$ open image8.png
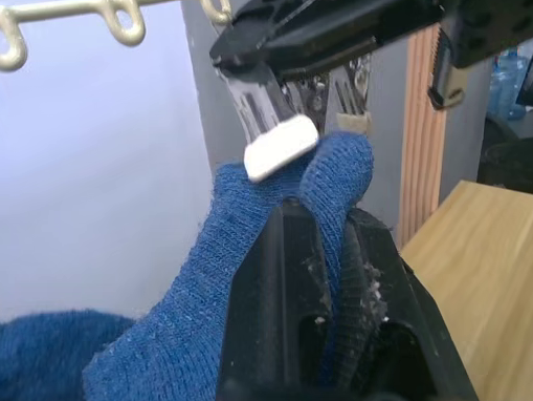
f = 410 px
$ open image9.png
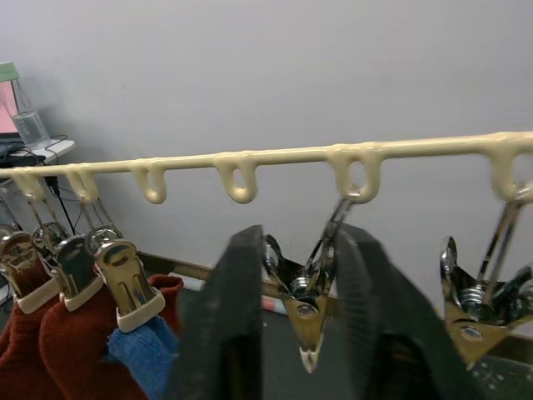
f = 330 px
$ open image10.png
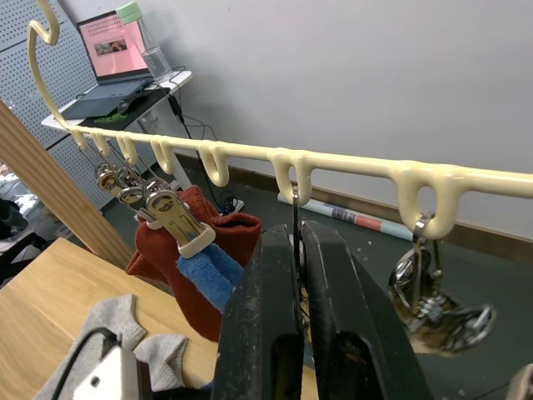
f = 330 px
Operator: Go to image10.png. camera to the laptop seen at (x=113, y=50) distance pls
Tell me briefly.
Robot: Estimated at 1377 millimeters.
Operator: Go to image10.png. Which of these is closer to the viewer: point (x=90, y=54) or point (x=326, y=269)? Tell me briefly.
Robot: Point (x=326, y=269), I think.
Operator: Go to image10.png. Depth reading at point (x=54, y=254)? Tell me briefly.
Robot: 577 millimeters.
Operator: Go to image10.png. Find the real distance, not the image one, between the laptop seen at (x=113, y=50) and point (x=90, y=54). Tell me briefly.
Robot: It's about 151 millimeters.
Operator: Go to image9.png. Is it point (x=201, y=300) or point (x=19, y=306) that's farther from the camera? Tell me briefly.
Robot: Probably point (x=19, y=306).
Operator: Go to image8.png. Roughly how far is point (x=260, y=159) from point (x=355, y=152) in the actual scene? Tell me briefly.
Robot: roughly 28 millimeters
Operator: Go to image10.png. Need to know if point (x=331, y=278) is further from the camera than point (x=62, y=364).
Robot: No.
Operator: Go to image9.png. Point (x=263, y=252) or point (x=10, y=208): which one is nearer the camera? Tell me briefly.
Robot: Point (x=263, y=252) is closer.
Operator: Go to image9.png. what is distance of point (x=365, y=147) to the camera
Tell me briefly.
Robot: 106 millimeters, roughly.
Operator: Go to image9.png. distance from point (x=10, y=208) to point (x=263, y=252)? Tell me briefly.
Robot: About 1182 millimeters, straight-line.
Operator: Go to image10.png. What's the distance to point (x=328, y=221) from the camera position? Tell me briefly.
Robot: The camera is 1437 millimeters from point (x=328, y=221).
